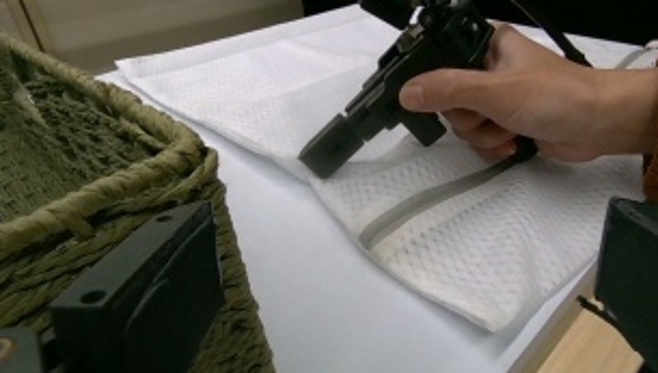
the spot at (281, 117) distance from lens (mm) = 397
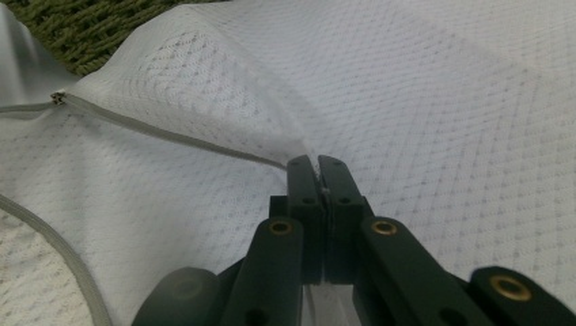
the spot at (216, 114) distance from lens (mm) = 137
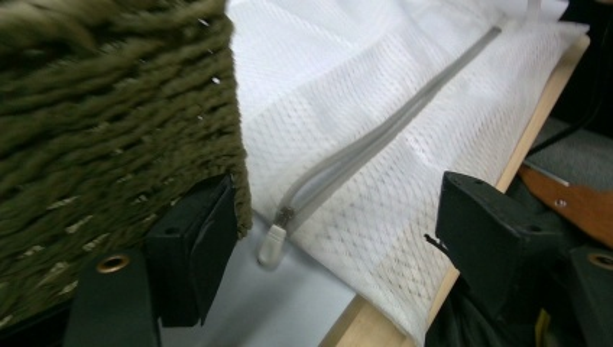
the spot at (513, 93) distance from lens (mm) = 266
